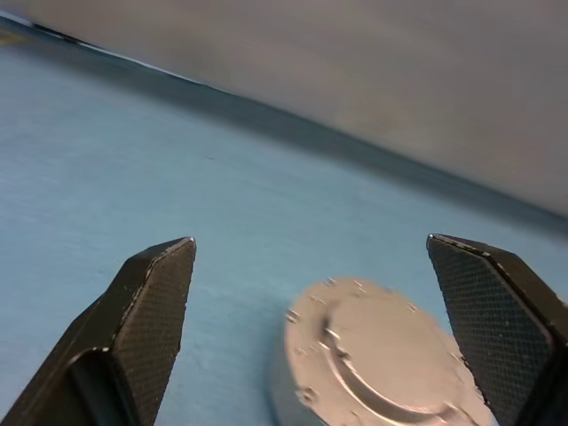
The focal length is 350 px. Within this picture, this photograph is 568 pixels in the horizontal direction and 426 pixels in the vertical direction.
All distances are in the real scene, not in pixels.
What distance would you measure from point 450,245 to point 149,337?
7.6cm

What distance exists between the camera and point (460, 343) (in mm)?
90

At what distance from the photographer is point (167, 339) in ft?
0.27

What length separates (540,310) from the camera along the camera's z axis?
0.205 ft

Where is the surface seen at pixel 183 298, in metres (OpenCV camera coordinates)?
(-0.027, 0.022, 0.094)

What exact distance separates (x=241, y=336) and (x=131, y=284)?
0.15 meters

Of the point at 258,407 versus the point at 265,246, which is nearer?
the point at 258,407

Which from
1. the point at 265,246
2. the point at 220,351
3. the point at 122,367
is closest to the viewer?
the point at 122,367

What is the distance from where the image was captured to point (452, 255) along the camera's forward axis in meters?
0.09

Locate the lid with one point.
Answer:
(376, 351)

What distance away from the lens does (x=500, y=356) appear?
0.07 meters

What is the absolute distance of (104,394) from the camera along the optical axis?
0.06 m

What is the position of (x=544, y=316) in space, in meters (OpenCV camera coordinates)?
(0.046, 0.018, 0.061)

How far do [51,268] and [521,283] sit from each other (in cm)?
22.8

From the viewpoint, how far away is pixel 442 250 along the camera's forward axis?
0.10 m

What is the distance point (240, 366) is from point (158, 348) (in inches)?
5.13

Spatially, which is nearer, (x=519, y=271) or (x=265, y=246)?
(x=519, y=271)

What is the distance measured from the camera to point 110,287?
0.224 ft
